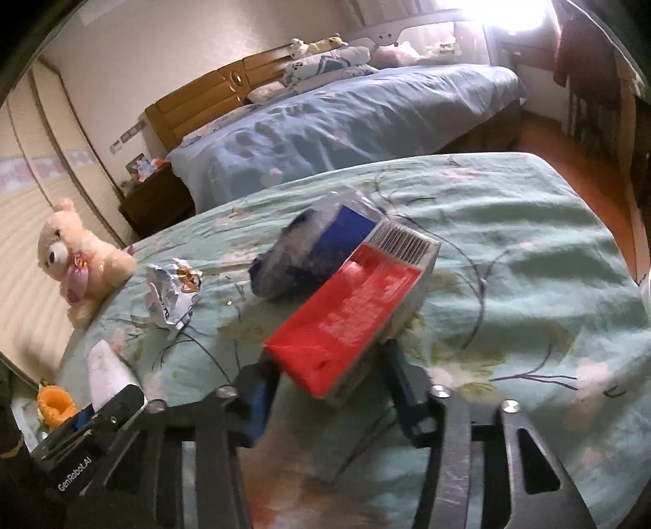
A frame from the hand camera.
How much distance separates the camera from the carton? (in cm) Relative to the camera, the carton sits at a depth of 9 centimeters.
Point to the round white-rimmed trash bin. I can't answer that: there isn't a round white-rimmed trash bin in the photo.
